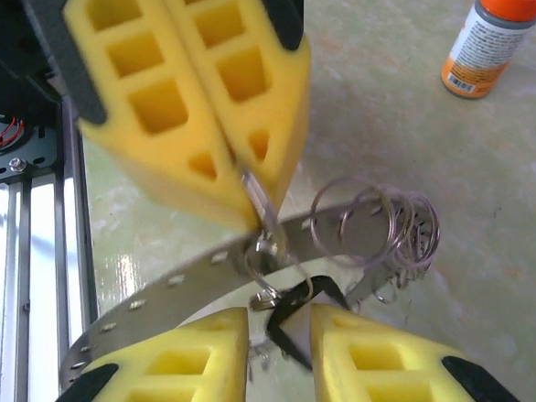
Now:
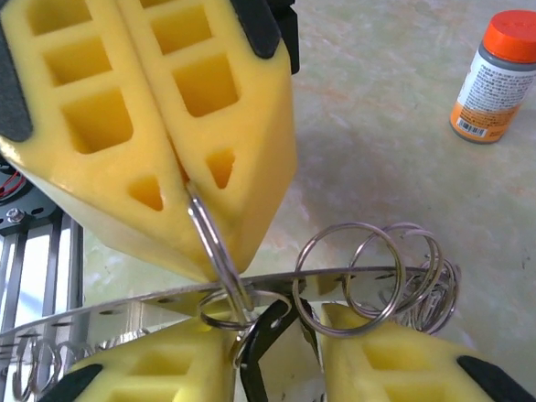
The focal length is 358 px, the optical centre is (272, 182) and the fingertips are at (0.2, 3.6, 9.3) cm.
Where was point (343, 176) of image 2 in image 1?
[335, 129]
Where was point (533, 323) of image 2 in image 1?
[498, 265]
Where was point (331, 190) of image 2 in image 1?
[324, 143]
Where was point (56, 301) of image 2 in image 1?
[66, 245]
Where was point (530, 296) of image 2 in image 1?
[497, 241]
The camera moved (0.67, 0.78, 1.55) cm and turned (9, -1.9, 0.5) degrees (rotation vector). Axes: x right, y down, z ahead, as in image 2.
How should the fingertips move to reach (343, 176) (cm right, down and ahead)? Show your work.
Same point in image 1: (335, 129)
Lens distortion: small
Corrected for the turn = (335, 129) rotated by (-9, 1.9, -0.5) degrees = (346, 185)
Disparity in y = 185 - 176 = 9 px, too small to triangulate
Depth ≈ 33.6 cm
Right of the camera = (x - centre x) × depth / focal length = (343 - 272) × 33.6 / 358 = 6.7 cm
Down from the camera = (y - centre y) × depth / focal length = (176 - 182) × 33.6 / 358 = -0.6 cm
Offset = (right, down, depth) - fingertips = (6.7, -0.6, 33.6) - (0.2, 3.6, 9.3) = (6.5, -4.2, 24.3) cm
Between the fingers? no
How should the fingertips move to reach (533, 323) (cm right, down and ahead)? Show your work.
Same point in image 1: (498, 265)
Lens distortion: small
Corrected for the turn = (498, 265) rotated by (-9, 1.9, -0.5) degrees = (528, 327)
Disparity in x = 528 - 533 = -5 px, too small to triangulate
Depth ≈ 24.3 cm
Right of the camera ≈ 18.0 cm
Down from the camera ≈ 9.7 cm
Offset = (right, down, depth) - fingertips = (18.0, 9.7, 24.3) - (0.2, 3.6, 9.3) = (17.8, 6.1, 15.0) cm
Between the fingers? no
